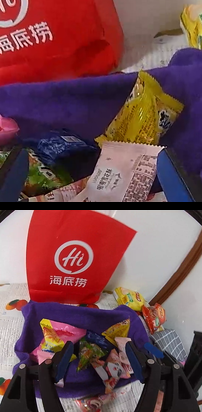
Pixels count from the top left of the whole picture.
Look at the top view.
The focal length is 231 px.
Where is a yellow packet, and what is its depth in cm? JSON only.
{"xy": [144, 113], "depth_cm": 17.7}
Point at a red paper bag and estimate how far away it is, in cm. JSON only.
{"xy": [31, 5], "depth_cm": 25.4}
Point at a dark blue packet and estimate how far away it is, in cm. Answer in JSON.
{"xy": [61, 143], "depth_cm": 20.2}
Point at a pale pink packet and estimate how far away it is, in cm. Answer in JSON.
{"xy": [117, 192], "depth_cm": 14.1}
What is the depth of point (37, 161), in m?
0.186
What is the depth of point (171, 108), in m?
0.205
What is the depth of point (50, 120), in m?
0.275
